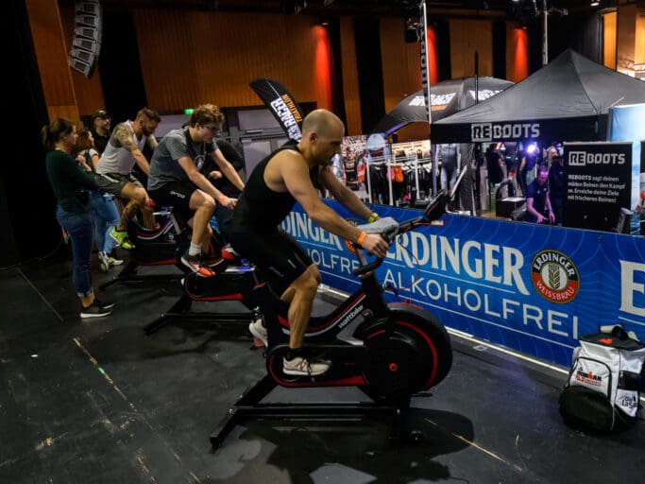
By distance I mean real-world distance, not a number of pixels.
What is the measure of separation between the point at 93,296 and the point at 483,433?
3939 millimetres

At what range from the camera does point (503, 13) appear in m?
19.0

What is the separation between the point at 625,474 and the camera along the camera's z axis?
7.04ft

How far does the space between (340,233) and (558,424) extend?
1.56 m

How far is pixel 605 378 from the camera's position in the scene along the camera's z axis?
2.49 meters

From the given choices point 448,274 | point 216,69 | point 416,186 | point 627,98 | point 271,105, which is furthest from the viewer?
point 216,69

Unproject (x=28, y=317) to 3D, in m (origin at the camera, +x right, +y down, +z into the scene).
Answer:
(-2.98, 0.76, 4.91)

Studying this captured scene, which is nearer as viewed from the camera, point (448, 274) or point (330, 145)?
point (330, 145)

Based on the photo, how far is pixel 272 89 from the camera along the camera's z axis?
792 centimetres

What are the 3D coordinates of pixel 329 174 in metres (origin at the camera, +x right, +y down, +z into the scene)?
(0.04, -0.37, 2.66)

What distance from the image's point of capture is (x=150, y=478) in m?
2.41

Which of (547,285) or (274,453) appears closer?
(274,453)

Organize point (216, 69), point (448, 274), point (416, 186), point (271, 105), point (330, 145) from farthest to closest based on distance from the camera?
point (216, 69), point (416, 186), point (271, 105), point (448, 274), point (330, 145)

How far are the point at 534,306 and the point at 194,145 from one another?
294 centimetres

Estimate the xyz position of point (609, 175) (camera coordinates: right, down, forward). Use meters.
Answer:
(2.29, -0.53, 3.82)

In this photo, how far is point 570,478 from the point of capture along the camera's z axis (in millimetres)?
2149

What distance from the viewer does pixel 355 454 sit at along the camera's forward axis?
2.46m

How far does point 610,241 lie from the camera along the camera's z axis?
2.69 metres

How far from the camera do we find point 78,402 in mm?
3221

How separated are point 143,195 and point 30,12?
13.0ft

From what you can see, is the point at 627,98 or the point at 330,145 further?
the point at 627,98

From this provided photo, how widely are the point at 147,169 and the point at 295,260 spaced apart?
2789 millimetres

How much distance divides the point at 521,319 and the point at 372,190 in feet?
21.8
